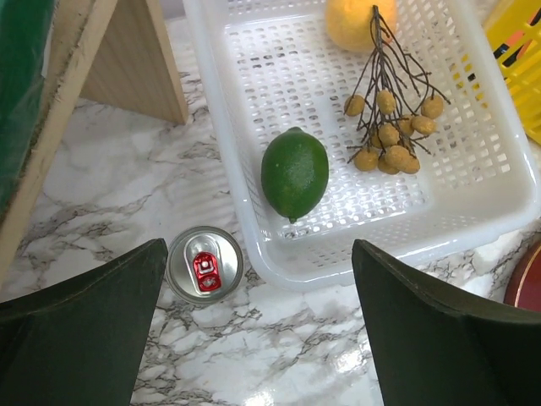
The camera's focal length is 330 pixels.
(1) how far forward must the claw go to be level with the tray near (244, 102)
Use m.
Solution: ~0.253 m
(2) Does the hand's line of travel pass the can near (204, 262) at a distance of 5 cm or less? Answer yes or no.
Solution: No
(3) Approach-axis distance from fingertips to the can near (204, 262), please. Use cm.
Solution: ~2.9 cm
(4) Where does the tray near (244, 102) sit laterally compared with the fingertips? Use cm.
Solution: 2.6 cm left
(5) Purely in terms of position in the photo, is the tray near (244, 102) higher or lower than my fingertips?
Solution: Higher
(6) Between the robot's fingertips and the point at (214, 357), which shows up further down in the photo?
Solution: The point at (214, 357)
